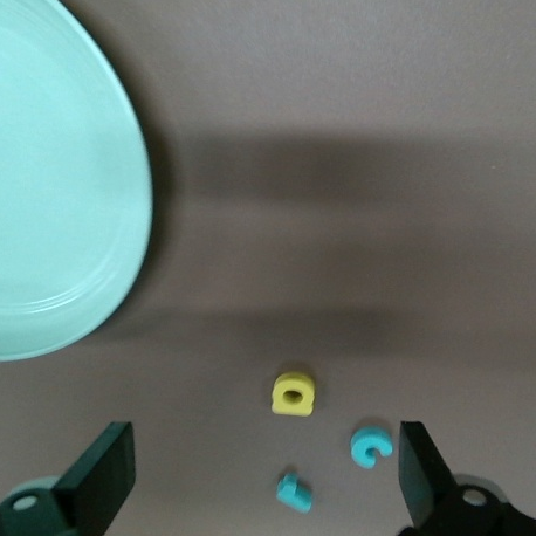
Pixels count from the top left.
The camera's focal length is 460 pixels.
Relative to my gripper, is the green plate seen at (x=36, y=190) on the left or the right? Left, judging by the image.
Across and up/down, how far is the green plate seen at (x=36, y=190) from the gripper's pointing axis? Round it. You'd move 12 centimeters left and 9 centimeters up.
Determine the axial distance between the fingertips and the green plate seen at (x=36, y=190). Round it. Looks like 7 centimeters.
